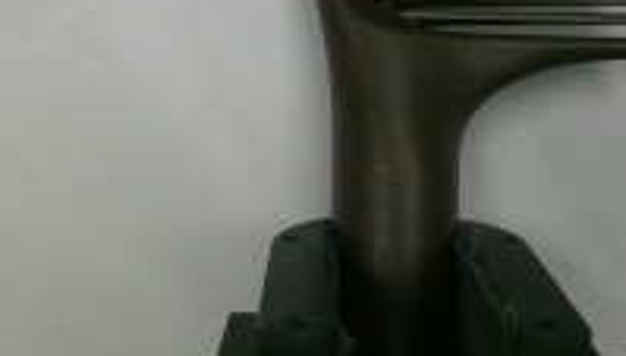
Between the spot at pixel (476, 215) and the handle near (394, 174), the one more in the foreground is the handle near (394, 174).
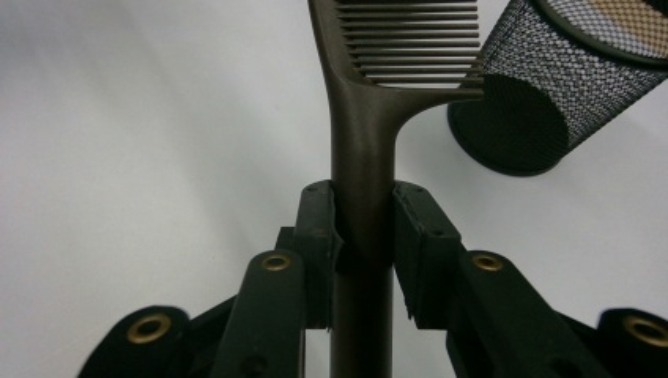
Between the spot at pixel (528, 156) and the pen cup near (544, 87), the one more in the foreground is the pen cup near (544, 87).
